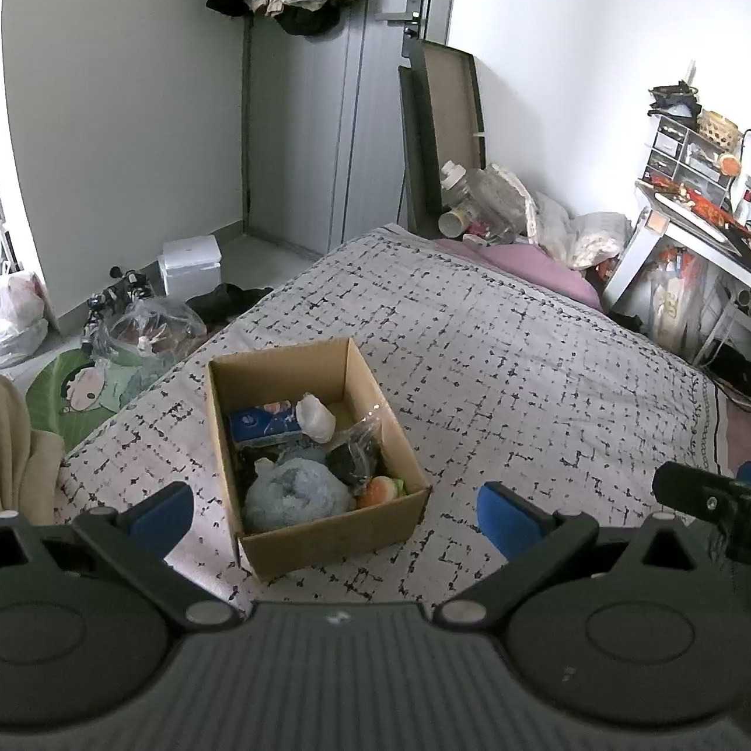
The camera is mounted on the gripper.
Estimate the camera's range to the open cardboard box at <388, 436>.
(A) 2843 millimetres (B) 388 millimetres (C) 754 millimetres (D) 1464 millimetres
B
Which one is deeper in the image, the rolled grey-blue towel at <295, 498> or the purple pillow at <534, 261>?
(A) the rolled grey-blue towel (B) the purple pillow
B
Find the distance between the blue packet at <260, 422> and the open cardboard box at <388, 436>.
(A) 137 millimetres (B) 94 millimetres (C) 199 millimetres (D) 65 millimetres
A
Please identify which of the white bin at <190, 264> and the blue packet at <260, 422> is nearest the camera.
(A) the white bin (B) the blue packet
B
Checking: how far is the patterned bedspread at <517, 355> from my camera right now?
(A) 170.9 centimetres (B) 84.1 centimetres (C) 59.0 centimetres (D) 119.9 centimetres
C
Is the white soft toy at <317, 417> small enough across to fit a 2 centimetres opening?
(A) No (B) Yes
A
